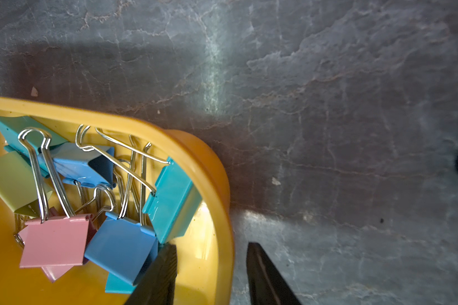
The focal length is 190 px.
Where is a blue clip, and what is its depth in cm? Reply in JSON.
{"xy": [170, 208], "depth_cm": 11.5}
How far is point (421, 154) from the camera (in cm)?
10.2
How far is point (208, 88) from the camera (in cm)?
12.9
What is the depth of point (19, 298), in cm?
16.1
